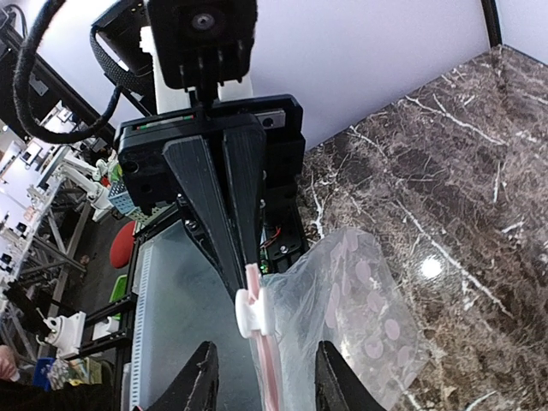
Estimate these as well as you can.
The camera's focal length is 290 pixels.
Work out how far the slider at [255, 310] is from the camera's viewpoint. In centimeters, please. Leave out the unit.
9.8
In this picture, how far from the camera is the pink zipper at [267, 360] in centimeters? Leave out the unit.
9.3
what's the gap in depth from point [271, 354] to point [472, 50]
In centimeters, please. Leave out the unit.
49.2
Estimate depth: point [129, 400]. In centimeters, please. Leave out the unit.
52.2
